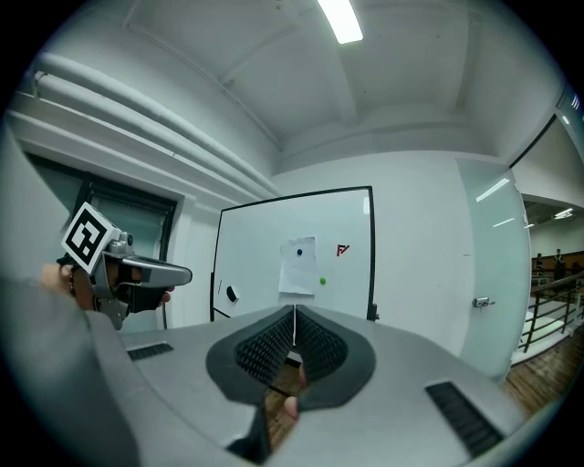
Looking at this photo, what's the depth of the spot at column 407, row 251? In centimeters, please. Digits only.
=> 100.8
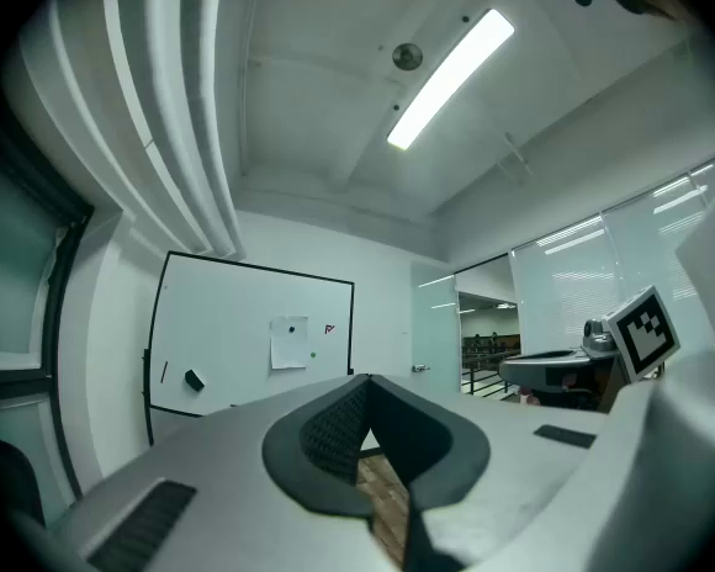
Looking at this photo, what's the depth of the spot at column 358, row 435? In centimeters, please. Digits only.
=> 8.8
